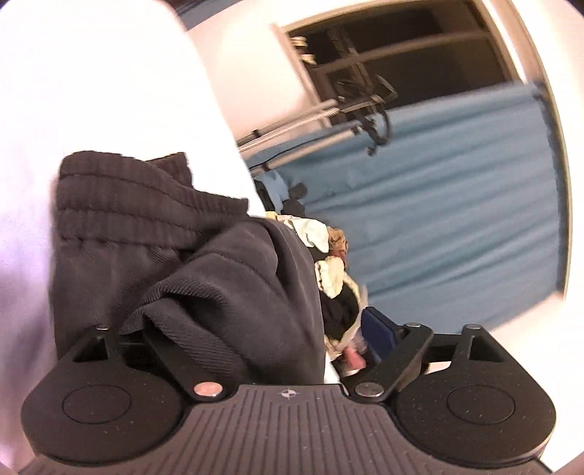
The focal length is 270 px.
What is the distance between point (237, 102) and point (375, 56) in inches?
32.91

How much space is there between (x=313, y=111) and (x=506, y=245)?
1.45m

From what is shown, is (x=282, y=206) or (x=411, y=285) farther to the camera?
(x=411, y=285)

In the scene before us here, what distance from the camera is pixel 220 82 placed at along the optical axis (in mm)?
1271

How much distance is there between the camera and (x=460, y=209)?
1347 mm

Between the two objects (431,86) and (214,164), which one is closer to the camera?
(214,164)

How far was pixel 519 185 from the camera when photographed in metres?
1.22

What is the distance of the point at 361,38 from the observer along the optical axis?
1219 millimetres

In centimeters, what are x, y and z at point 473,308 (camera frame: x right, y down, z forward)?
(128.9, 44.2, 154.7)

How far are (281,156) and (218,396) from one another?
1.09 m

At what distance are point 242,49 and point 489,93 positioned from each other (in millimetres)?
1396

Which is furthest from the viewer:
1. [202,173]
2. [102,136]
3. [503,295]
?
[503,295]

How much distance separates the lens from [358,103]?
965 mm

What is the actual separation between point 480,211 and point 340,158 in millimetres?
917

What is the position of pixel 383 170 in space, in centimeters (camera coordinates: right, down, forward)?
(50.1, -38.9, 134.3)

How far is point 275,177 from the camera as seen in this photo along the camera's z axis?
1.25 metres

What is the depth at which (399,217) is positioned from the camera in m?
1.43

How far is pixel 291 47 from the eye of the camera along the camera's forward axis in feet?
3.88

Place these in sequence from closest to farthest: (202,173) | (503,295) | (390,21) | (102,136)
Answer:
(102,136), (202,173), (390,21), (503,295)

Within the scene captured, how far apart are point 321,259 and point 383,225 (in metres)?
0.51

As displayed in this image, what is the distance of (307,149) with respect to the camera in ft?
3.43

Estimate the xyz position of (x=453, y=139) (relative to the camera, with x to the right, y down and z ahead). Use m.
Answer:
(0.904, -0.575, 1.212)

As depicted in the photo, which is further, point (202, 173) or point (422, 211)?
point (422, 211)
